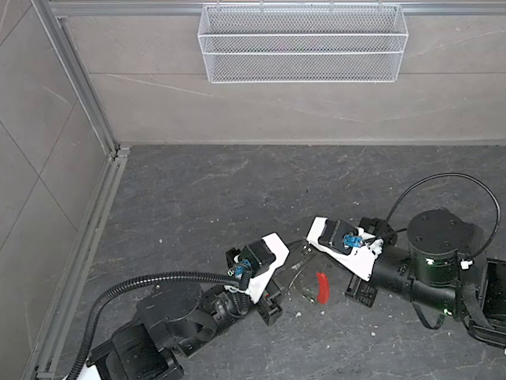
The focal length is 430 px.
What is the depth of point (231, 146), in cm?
122.7
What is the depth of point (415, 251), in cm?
41.8
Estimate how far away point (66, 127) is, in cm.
103.6
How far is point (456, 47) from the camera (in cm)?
101.8
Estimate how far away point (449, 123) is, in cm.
121.3
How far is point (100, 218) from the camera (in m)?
1.095
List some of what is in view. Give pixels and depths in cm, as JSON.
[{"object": "white wire mesh basket", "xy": [259, 53], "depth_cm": 94.8}]
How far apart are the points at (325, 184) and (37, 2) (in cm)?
77.7
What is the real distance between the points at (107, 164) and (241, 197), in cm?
44.2
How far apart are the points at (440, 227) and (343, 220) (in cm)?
65.2
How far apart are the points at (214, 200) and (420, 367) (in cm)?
62.0
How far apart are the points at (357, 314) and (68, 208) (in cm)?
73.2
